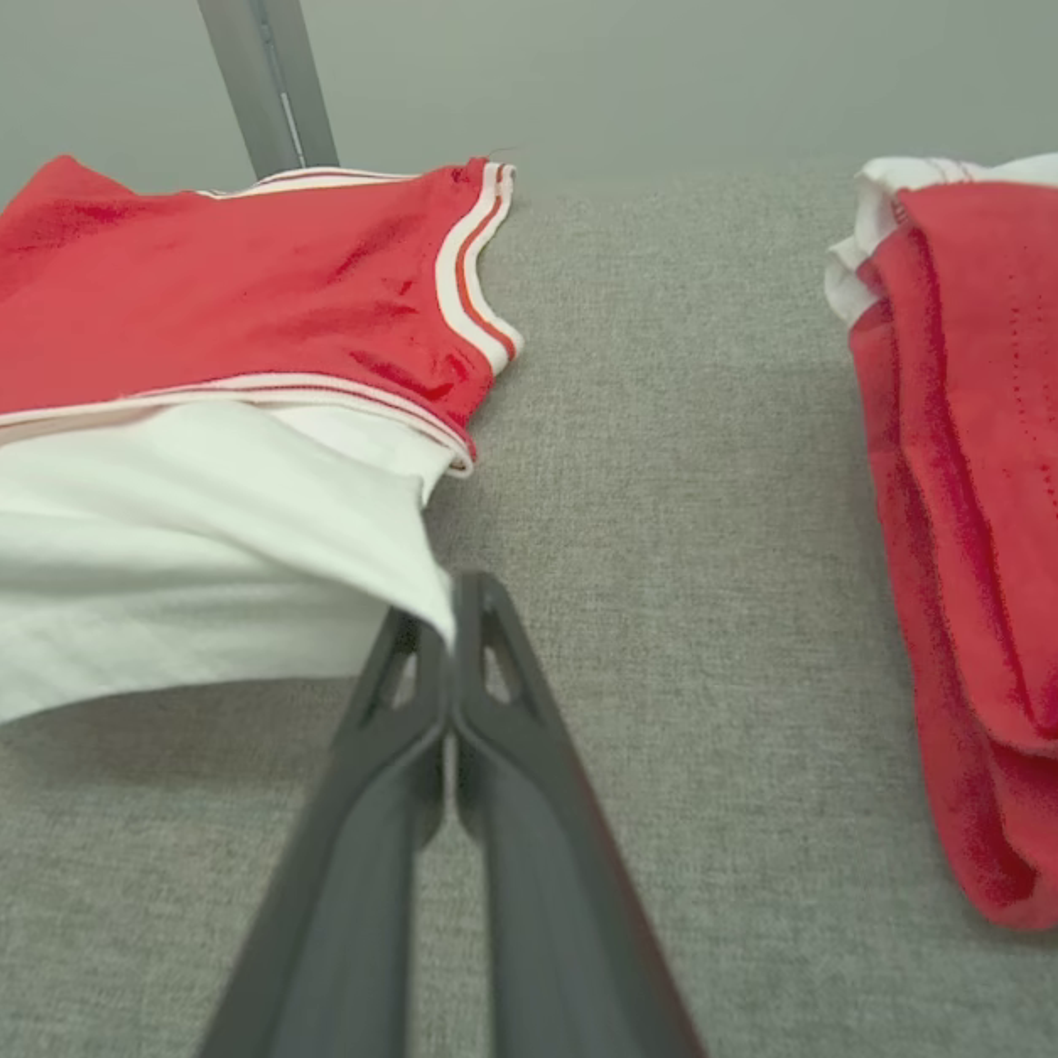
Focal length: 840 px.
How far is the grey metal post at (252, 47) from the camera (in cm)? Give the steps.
Actual size ≈ 7.3 cm
Endpoints: (216, 57), (308, 34)
Apparent size = √((308 - 216)² + (57 - 34)²) = 95 px
Depth = focal length · actual size / apparent size = 840 · 7.3 / 95 = 64.5 cm
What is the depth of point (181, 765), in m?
0.177
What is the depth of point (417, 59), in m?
0.621
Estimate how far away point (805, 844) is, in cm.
14.7
